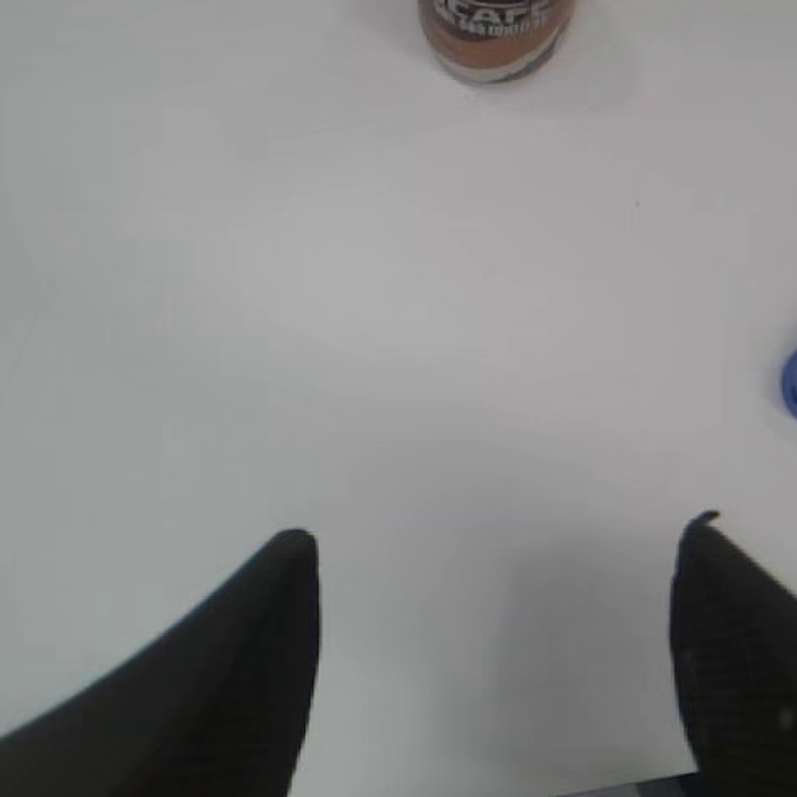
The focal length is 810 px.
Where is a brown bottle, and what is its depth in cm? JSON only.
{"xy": [487, 40], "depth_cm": 27.4}
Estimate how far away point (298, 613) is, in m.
0.11
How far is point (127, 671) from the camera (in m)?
0.08
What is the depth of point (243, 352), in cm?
31.4
